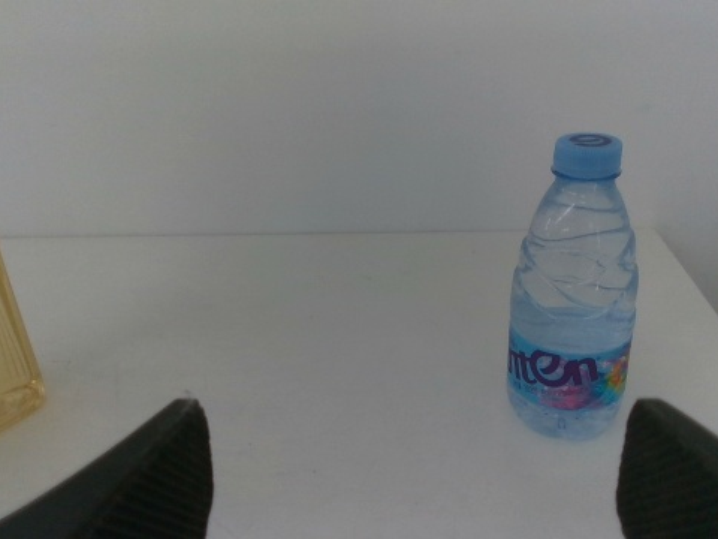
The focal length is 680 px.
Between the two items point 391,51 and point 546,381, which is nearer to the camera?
point 546,381

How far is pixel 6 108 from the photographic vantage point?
2.010ft

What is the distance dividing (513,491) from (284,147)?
1.234 feet

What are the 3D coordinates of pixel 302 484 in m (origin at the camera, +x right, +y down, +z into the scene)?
(-0.029, 0.113, 0.359)

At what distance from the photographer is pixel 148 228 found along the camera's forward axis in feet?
2.172

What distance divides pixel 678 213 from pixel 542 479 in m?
0.362

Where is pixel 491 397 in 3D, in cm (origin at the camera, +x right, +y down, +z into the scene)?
(8.2, 8.0, 42.0)

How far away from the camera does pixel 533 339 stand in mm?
352

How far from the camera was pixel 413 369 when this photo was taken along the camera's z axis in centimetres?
44.6

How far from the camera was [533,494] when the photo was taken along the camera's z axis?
1.143 feet

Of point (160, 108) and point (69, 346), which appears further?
point (160, 108)

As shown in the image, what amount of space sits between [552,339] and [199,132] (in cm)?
39.3

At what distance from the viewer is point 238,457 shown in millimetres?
377

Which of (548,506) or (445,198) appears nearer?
(548,506)

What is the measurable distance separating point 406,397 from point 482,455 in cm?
6.5

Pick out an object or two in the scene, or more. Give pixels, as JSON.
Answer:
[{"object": "water bottle", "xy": [576, 292]}]

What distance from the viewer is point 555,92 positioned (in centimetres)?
57.2

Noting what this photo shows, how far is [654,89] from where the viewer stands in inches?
22.19
